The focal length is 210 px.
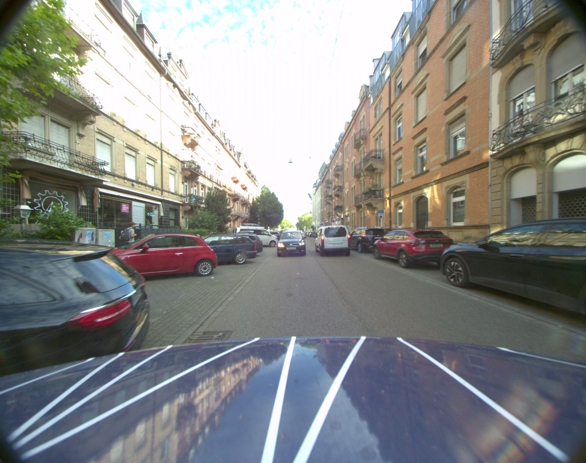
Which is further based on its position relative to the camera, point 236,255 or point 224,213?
point 224,213

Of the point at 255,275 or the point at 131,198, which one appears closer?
the point at 255,275

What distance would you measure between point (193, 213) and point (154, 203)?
21.1 feet

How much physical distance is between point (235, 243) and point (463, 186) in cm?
1130

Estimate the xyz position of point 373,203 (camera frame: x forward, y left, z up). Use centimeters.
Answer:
(1823, -706, 267)

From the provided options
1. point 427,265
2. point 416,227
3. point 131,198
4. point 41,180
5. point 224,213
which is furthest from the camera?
point 224,213

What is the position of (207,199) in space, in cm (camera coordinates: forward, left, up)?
(2322, 981, 392)

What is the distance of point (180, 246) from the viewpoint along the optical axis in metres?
6.59

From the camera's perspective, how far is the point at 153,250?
7363 millimetres

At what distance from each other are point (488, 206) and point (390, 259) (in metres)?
4.42

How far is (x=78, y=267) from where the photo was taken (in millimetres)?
2013

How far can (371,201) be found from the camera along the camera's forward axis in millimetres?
18368

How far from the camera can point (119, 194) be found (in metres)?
14.0

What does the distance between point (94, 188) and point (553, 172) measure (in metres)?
20.9

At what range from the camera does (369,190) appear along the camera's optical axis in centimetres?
1851

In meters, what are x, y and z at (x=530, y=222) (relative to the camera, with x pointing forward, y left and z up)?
(7.99, -9.17, 0.44)

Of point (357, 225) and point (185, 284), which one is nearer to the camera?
point (185, 284)

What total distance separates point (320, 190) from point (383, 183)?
47214mm

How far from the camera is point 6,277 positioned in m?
1.50

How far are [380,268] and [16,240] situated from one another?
39.5 ft

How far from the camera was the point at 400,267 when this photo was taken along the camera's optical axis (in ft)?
26.4

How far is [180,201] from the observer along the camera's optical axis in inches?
847

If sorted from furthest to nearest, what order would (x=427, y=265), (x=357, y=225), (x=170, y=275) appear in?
1. (x=357, y=225)
2. (x=427, y=265)
3. (x=170, y=275)
